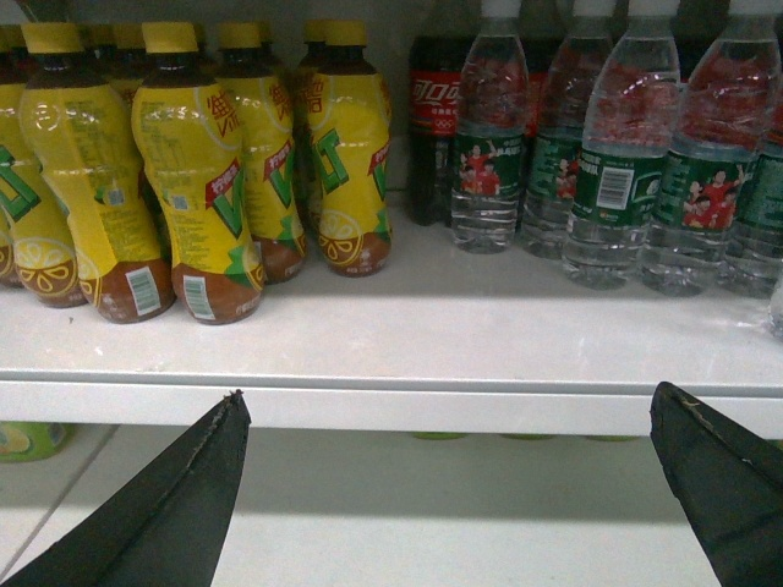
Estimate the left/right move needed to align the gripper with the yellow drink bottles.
left by 135 millimeters
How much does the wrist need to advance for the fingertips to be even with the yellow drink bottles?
approximately 241 millimeters
